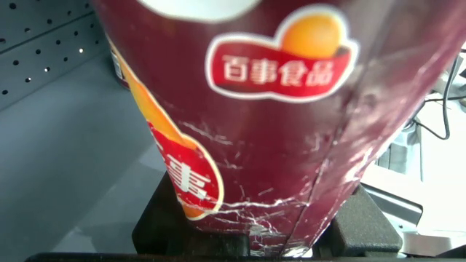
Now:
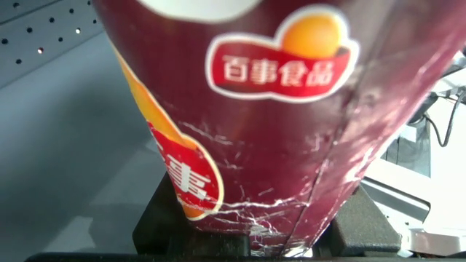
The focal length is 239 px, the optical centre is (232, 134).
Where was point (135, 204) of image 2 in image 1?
[134, 209]
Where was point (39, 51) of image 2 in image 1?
[46, 70]
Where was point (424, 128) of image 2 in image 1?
[414, 133]
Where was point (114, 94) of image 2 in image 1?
[115, 107]
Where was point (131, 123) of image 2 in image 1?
[131, 134]
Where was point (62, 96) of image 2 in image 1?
[67, 111]
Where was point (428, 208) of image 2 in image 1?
[421, 211]
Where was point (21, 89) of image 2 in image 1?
[30, 105]
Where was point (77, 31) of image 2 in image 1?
[80, 51]
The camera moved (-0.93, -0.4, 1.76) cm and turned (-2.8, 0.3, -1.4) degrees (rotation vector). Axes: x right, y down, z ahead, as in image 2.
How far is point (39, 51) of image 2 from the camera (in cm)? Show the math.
In image 1: (46, 70)
Lens distortion: small
Corrected for the turn = (46, 70) rotated by (2.8, -0.3, 1.4) degrees = (43, 52)
Disparity in x = 43 − 39 = 4 px, too small to triangulate
Depth by eye ≈ 26.2 cm
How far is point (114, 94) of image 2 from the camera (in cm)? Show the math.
In image 1: (115, 107)
Lens distortion: small
Corrected for the turn = (115, 107) rotated by (2.8, -0.3, 1.4) degrees = (113, 92)
Disparity in y = 92 − 94 = -2 px, too small to triangulate
Depth by eye ≈ 25.2 cm
